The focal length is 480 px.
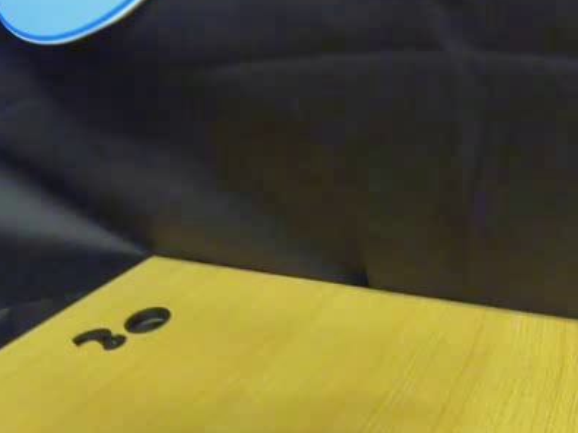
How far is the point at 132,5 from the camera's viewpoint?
1.109 feet

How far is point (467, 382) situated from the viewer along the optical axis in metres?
0.313

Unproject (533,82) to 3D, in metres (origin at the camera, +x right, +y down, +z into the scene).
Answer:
(0.153, -0.101, 0.259)

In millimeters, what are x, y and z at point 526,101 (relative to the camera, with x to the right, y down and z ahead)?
(151, -89, 269)

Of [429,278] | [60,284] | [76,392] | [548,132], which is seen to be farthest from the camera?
[60,284]

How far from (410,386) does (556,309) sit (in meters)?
0.162

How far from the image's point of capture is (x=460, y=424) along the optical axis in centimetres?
27.1

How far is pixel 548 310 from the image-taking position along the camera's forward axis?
0.368m

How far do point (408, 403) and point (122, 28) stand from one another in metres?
0.412

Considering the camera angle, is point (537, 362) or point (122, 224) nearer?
point (537, 362)

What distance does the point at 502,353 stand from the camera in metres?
0.338

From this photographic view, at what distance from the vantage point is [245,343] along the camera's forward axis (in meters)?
0.405

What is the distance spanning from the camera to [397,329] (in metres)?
0.396

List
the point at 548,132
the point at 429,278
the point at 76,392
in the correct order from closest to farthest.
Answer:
the point at 548,132 < the point at 76,392 < the point at 429,278

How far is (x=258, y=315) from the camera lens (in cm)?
45.0

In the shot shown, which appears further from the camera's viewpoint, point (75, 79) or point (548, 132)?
point (75, 79)

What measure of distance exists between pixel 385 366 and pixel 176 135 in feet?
0.977

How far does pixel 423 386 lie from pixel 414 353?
4.5 cm

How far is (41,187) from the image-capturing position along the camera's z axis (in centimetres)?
58.1

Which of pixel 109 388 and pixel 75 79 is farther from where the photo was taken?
pixel 75 79

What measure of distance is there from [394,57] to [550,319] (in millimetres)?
285

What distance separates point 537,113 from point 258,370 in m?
0.303

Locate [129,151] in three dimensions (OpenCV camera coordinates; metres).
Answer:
(-0.166, -0.082, 0.476)
